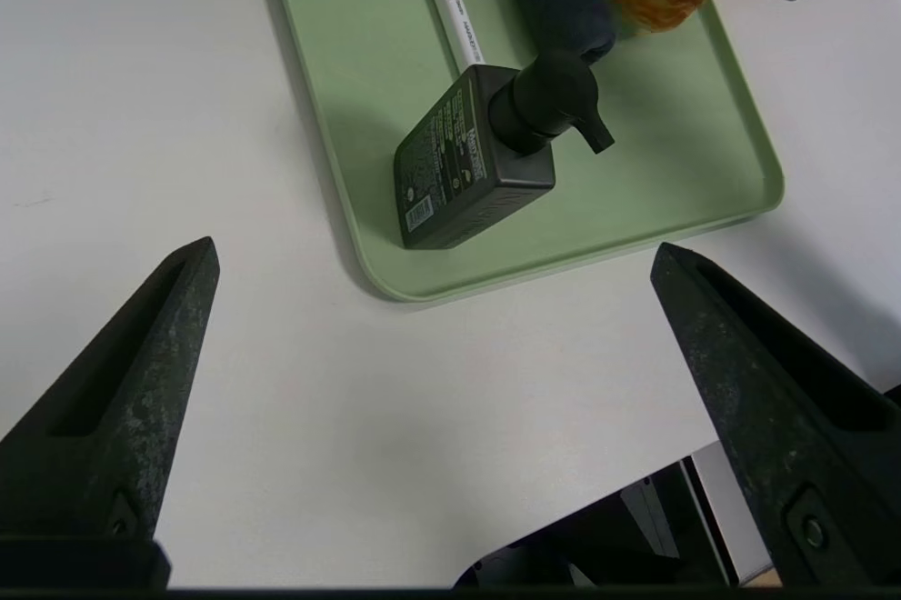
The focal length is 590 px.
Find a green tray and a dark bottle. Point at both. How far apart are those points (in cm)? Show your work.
Green tray: pixel (685, 175), depth ≈ 44.7 cm
Dark bottle: pixel (472, 160), depth ≈ 26.6 cm
Offset in the image plane ≈ 19.2 cm
Depth offset = 44.7 − 26.6 = 18.1 cm
Total distance = √(offset in the image plane² + depth offset²) = √(19.2² + 18.1²) = 26.4 cm
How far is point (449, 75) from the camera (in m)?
0.387
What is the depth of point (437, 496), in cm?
31.5
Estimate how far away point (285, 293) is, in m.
0.313
